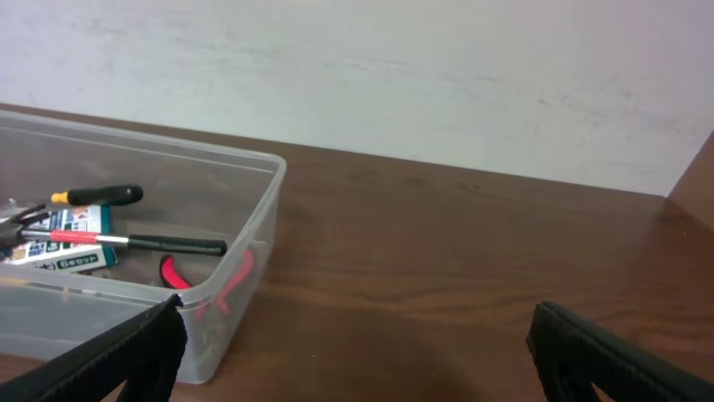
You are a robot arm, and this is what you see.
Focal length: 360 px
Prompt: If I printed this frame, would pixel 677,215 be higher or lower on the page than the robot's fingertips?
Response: Pixel 677,215 is higher in the frame.

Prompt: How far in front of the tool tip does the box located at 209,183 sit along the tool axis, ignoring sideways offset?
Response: About 260 mm, forward only.

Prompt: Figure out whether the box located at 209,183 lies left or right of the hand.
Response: My answer: left.

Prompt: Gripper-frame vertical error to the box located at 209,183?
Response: It's 64 mm down in the gripper's frame.

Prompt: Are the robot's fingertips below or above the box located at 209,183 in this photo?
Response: In the photo, the robot's fingertips are below the box located at 209,183.

